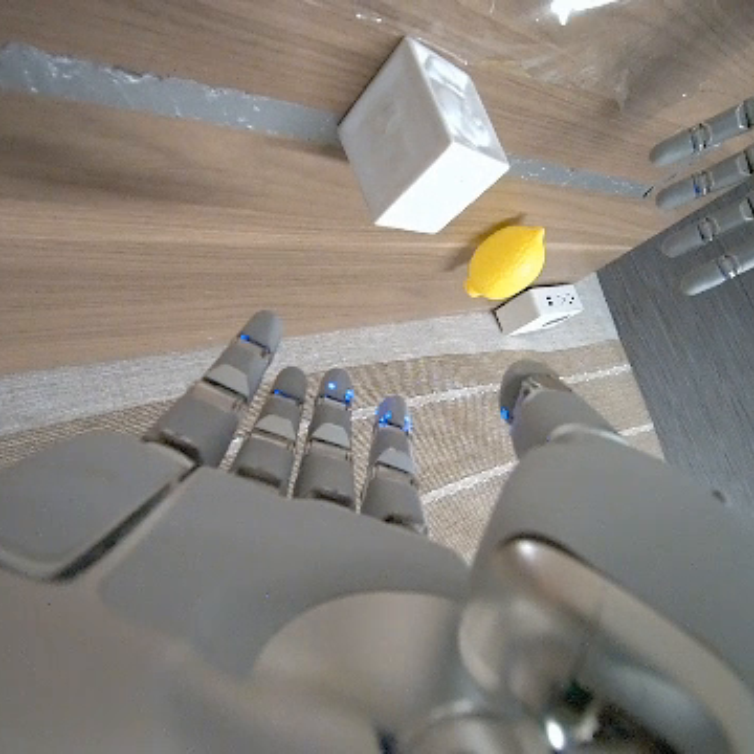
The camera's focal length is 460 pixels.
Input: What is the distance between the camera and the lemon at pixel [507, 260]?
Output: 17.0 inches
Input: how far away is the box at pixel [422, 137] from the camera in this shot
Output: 8.1 inches
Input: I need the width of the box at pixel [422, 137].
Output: 2.7 inches
